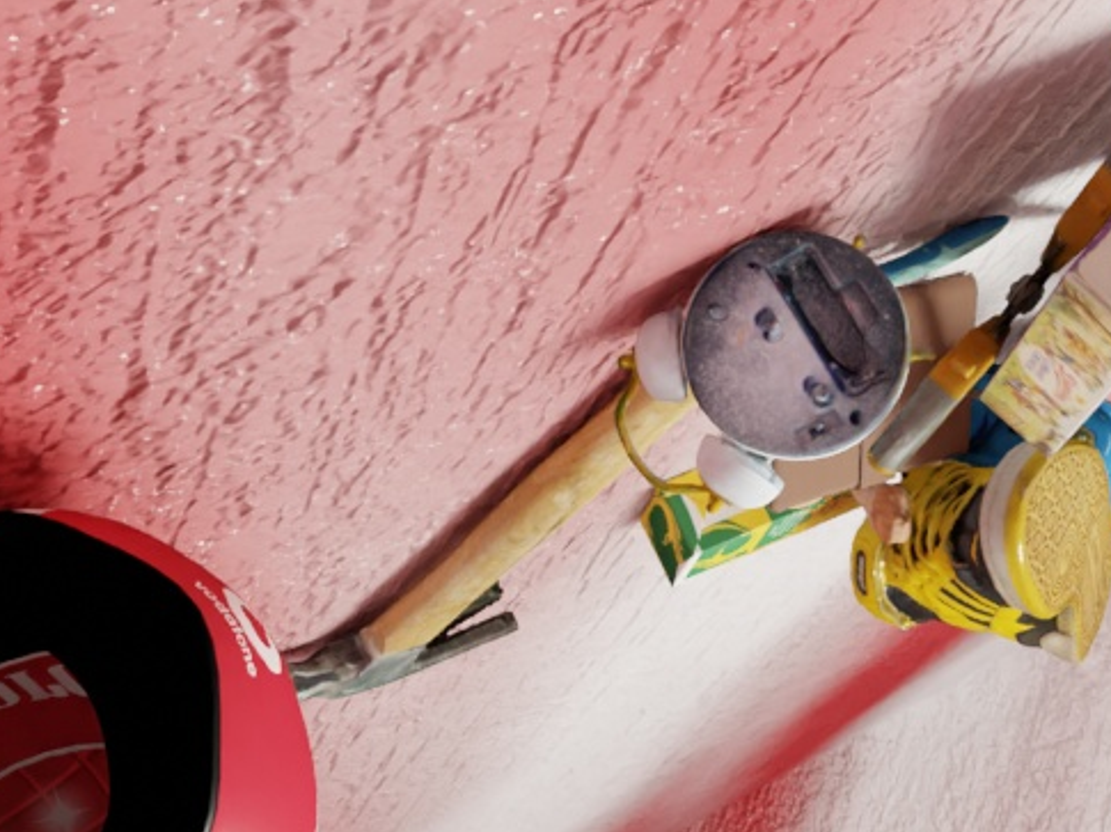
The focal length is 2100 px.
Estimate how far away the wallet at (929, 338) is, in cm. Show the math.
Edges: (963, 273), (805, 503)
Real span: about 12.2 cm
Span in the image = sqrt((963 - 805)^2 + (503 - 273)^2) = 279 px
Depth = focal length * real span / span in the image = 2100 * 12.2 / 279 = 91.8 cm
